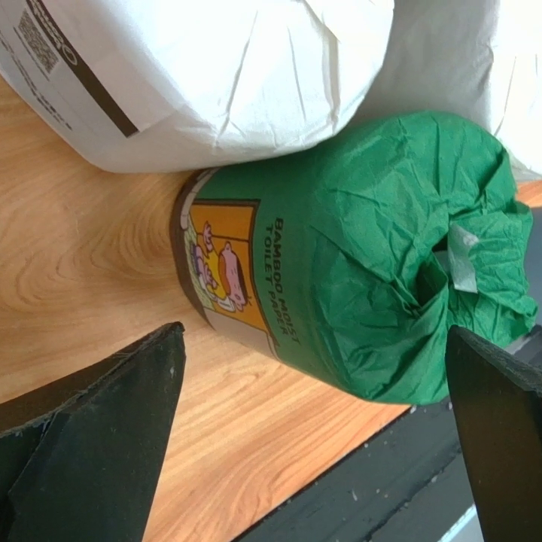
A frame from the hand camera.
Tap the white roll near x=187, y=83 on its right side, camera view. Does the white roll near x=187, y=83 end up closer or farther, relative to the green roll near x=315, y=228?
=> Farther
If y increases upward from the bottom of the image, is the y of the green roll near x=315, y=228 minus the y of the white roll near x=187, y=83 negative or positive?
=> Negative
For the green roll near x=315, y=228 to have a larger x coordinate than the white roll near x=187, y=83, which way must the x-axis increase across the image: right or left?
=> Right
